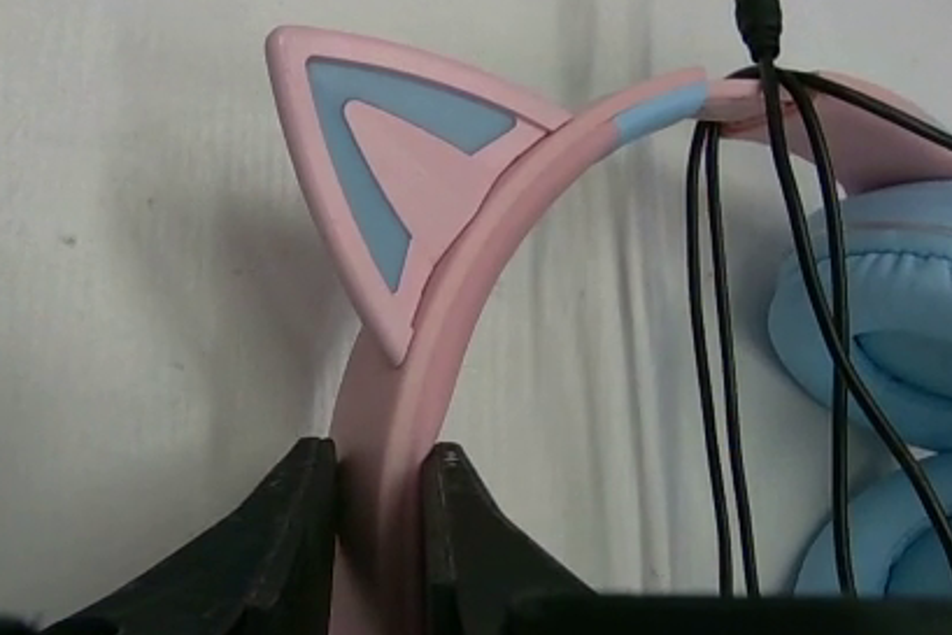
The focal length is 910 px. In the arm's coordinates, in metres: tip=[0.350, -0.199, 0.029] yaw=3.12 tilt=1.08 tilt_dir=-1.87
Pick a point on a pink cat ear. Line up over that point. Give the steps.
Pink cat ear: pixel (399, 136)
Where the gripper would land: (311, 466)
Offset right in the picture ~ -0.002 m
Offset up in the picture ~ 0.051 m
Picture right, in the arm's axes = (cos(yaw), sin(yaw)) = (cos(3.12), sin(3.12)) = (-1.000, 0.022)
Picture up, in the arm's axes = (-sin(yaw), cos(yaw)) = (-0.022, -1.000)
Move = offset right * picture right + offset up * picture up = -0.002 * (-1.000, 0.022) + 0.051 * (-0.022, -1.000) = (0.001, -0.051) m
Goal = tip + move = (0.350, -0.199) + (0.001, -0.051) = (0.351, -0.250) m
Length of the move = sqrt(0.001**2 + (-0.051)**2) = 0.051 m
Lined up to begin with (within 0.02 m)? 0.051 >= 0.02, so no
